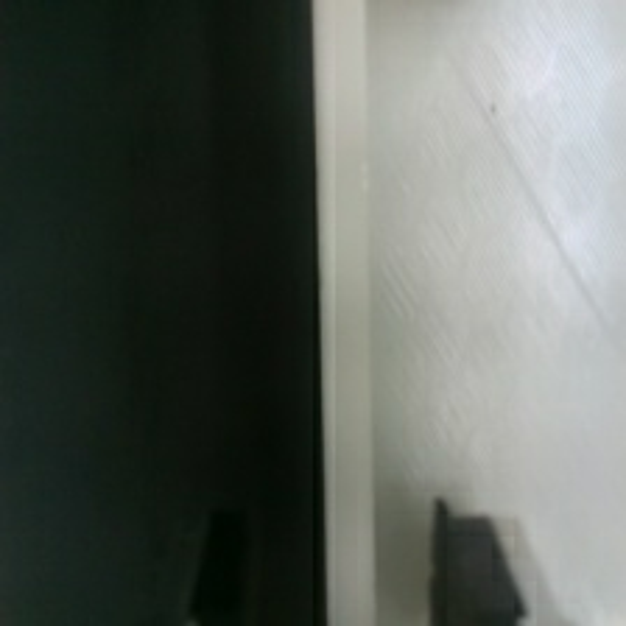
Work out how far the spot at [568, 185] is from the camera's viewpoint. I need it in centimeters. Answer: 9 cm
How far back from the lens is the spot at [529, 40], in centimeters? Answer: 9 cm
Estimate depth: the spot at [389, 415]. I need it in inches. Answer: 3 in
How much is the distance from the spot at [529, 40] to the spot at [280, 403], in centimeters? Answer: 6 cm
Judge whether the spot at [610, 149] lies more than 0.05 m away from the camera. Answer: yes
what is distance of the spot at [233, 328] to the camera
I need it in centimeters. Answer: 9 cm
